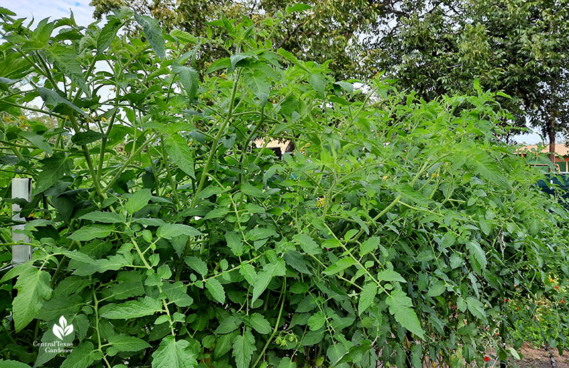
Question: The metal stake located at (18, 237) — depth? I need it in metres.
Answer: approx. 1.028 metres

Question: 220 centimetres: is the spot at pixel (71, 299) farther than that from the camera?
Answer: nope

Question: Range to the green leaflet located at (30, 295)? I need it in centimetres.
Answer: approx. 78.2 centimetres

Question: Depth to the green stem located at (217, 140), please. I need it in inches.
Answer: approx. 39.6 inches

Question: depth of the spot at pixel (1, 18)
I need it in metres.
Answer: approx. 0.893 metres

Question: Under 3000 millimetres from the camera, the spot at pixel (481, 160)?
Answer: yep

